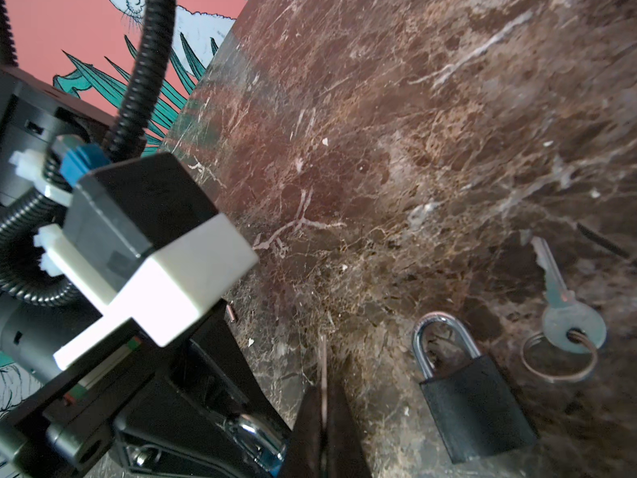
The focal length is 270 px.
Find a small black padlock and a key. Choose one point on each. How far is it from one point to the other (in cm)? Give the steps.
Small black padlock: pixel (483, 424), depth: about 9.8 cm
Key: pixel (567, 316), depth: about 9.6 cm
Difference across the image: about 4.6 cm
Depth difference = 9.8 - 9.6 = 0.2 cm
Total distance = sqrt(difference across the image^2 + depth difference^2) = sqrt(4.6^2 + 0.2^2) = 4.6 cm
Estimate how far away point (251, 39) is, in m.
0.362
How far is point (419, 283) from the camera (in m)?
0.138
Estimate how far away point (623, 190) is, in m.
0.095
